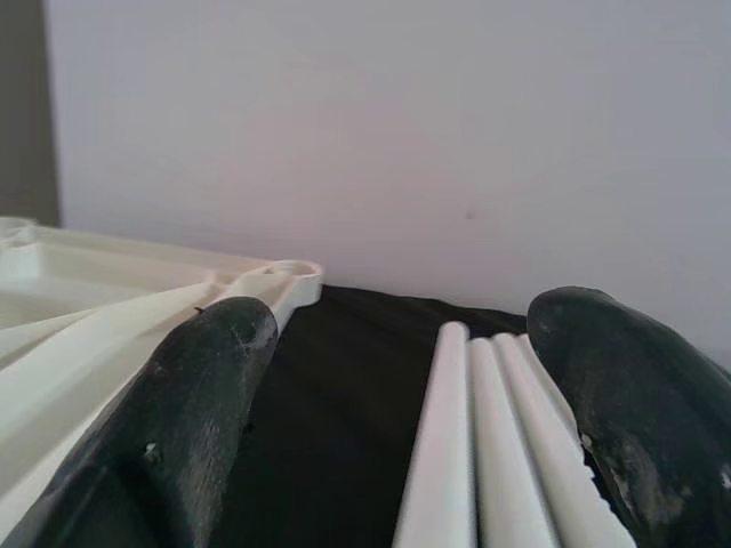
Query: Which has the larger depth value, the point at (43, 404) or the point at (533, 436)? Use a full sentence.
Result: Of the point at (43, 404) and the point at (533, 436), the camera is farther from the point at (533, 436).
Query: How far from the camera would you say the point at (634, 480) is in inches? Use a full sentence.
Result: The distance between the camera and the point at (634, 480) comes out to 2.6 inches.
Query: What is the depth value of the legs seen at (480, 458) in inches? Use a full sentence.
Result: The distance from the camera to the legs seen at (480, 458) is 11.5 inches.
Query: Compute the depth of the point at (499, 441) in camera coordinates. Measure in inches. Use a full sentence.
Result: The z-distance from the camera to the point at (499, 441) is 12.2 inches.
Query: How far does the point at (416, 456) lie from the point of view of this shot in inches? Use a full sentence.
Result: The distance between the lens and the point at (416, 456) is 11.5 inches.
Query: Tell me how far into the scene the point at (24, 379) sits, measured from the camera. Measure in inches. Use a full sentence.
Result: The estimated depth of the point at (24, 379) from the camera is 11.1 inches.
